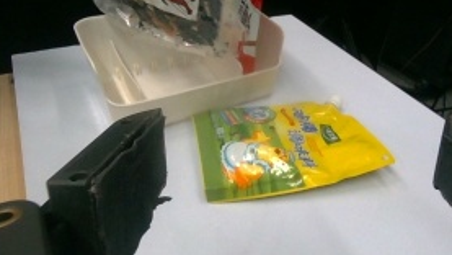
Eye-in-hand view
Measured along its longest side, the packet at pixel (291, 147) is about 20 centimeters.
